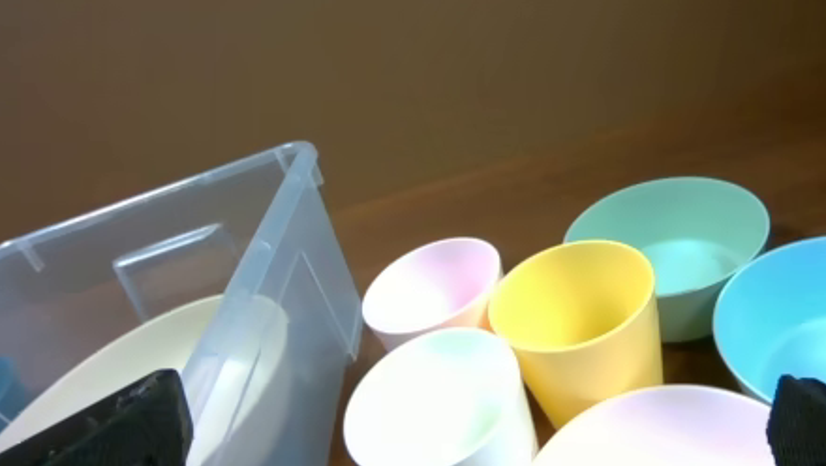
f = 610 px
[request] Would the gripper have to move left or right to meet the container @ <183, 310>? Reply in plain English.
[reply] Relative to my fingers, the container @ <183, 310> is on my left.
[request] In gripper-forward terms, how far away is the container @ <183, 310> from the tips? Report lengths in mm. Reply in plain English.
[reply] Along the gripper's pointing direction, the container @ <183, 310> lies ahead of the fingertips by 271 mm.
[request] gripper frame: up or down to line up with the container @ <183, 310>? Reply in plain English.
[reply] To aim directly at the container @ <183, 310>, the end effector must shift, in its own frame, down.
